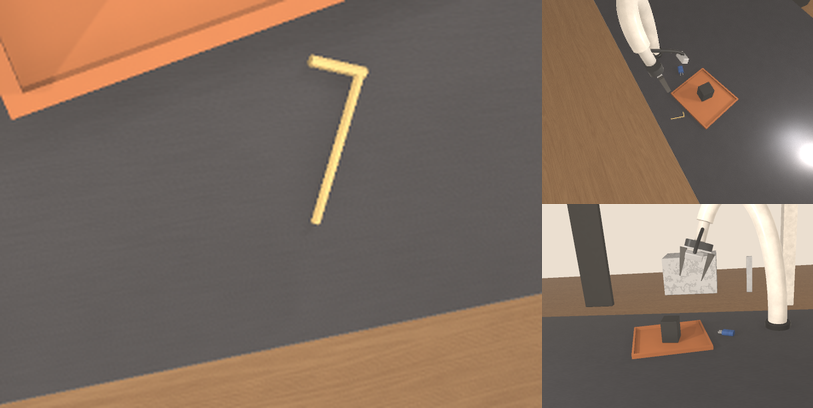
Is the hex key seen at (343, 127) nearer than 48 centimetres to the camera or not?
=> Yes
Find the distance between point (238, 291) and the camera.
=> Approx. 30.8 centimetres
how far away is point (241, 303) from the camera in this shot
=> Approx. 31.1 centimetres
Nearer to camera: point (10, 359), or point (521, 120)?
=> Point (10, 359)
